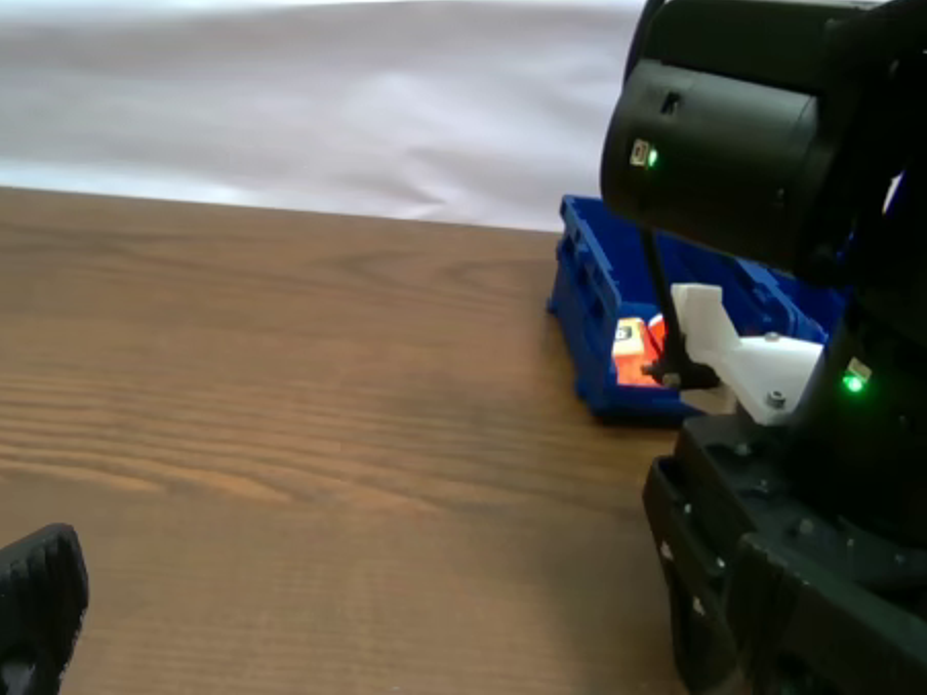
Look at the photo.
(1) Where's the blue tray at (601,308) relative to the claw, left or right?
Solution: Right
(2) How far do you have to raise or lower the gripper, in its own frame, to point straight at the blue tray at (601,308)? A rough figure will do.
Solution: Down: 3 in
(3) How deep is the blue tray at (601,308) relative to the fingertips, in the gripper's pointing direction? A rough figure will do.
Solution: 11 in
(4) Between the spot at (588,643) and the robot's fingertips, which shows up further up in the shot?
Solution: The robot's fingertips
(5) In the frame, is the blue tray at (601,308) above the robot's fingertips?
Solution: Yes
